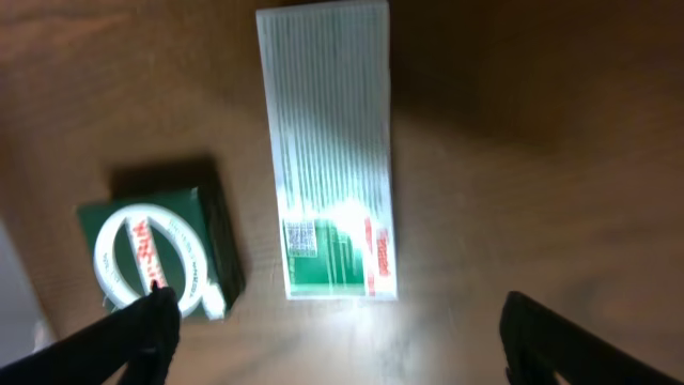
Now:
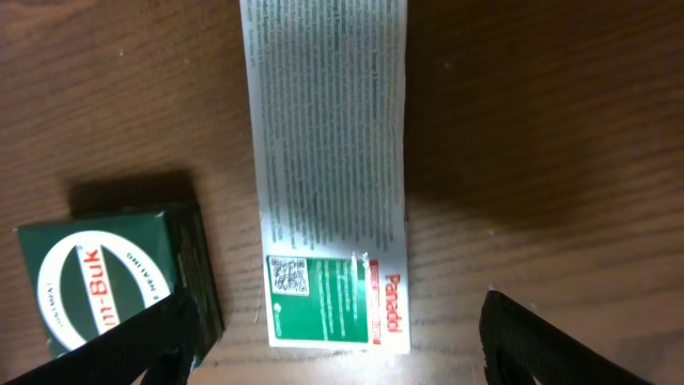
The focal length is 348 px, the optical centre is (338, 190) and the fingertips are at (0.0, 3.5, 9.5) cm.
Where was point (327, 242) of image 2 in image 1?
[330, 206]
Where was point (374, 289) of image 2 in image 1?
[368, 244]
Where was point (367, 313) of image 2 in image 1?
[363, 266]
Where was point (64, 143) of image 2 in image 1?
[104, 134]
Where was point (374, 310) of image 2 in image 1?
[368, 262]
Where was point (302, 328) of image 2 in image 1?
[312, 280]
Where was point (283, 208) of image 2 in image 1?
[295, 180]
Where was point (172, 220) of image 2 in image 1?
[203, 196]
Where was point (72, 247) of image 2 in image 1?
[123, 218]
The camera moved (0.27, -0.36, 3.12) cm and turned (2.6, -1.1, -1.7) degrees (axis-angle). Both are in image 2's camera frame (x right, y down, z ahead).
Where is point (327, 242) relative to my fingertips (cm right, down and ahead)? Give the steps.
In image 1: (330, 206)
Lens distortion: small
Without the rotation = (330, 206) rotated by (-2.6, 1.1, 1.7) degrees = (336, 222)
Parallax in y = 222 − 242 = -20 px
Pixels from centre = 222 − 190 = 32 px
Depth = (focal length × move down − pixels from centre × move ahead) / parallax = (348 × (-0.36) − 32 × 3.12) / (-20) = (-125.28 − 99.84) / (-20) = -225.12 / (-20) = 11.3 cm
Right of the camera = (x − centre x) × depth / focal length = (327 − 338) × 11.3 / 348 = -0.4 cm
Down from the camera = (y − centre y) × depth / focal length = (242 − 190) × 11.3 / 348 = 1.7 cm
From the fingertips = (right, down, depth) − fingertips = (-0.4, 1.7, 11.3) − (0.0, 3.5, 9.5) = (-0.4, -1.8, 1.8) cm
Between the fingers? no
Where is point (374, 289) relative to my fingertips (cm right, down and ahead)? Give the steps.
In image 1: (368, 244)
Lens distortion: small
Without the rotation = (368, 244) rotated by (-2.6, 1.1, 1.7) degrees = (373, 261)
Parallax in y = 261 − 289 = -28 px
Pixels from centre = 261 − 190 = 71 px
Depth = (focal length × move down − pixels from centre × move ahead) / parallax = (348 × (-0.36) − 71 × 3.12) / (-28) = (-125.28 − 221.52) / (-28) = -346.8 / (-28) = 12.4 cm
Right of the camera = (x − centre x) × depth / focal length = (374 − 338) × 12.4 / 348 = 1.3 cm
Down from the camera = (y − centre y) × depth / focal length = (289 − 190) × 12.4 / 348 = 3.5 cm
From the fingertips = (right, down, depth) − fingertips = (1.3, 3.5, 12.4) − (0.0, 3.5, 9.5) = (1.3, 0.0, 2.9) cm
Between the fingers? no
